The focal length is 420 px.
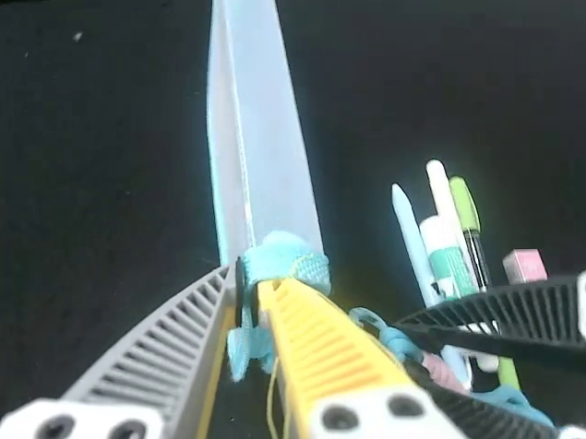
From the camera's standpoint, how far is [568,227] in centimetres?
31.8

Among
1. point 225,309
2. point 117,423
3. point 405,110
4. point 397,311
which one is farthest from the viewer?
point 405,110

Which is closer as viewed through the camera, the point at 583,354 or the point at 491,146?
the point at 583,354

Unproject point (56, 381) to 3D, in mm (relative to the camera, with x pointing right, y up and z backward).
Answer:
(-132, -91, -234)

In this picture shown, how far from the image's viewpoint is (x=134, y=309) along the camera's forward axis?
0.26 metres

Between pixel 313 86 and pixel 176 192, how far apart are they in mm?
168

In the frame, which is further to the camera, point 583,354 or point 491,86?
point 491,86

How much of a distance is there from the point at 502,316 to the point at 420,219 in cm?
14.5

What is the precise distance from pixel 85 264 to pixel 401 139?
10.37 inches

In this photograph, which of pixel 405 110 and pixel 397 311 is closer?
pixel 397 311

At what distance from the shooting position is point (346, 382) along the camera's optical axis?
0.09m

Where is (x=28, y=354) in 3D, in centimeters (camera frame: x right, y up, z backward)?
(-15.4, -7.8, -24.2)

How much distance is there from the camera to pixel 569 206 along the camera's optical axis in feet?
1.08

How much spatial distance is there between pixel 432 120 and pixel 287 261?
11.18 inches

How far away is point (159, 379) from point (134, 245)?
0.21 meters

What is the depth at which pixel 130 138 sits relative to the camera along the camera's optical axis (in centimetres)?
34.1

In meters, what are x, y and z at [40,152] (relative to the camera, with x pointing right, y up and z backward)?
(-0.200, 0.053, -0.328)

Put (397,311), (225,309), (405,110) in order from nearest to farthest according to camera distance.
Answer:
(225,309) → (397,311) → (405,110)

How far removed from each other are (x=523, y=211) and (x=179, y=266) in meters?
0.26

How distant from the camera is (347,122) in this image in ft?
1.21

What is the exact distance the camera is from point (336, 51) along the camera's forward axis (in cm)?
42.6

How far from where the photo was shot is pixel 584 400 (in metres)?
0.24

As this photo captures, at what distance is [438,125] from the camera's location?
372 millimetres
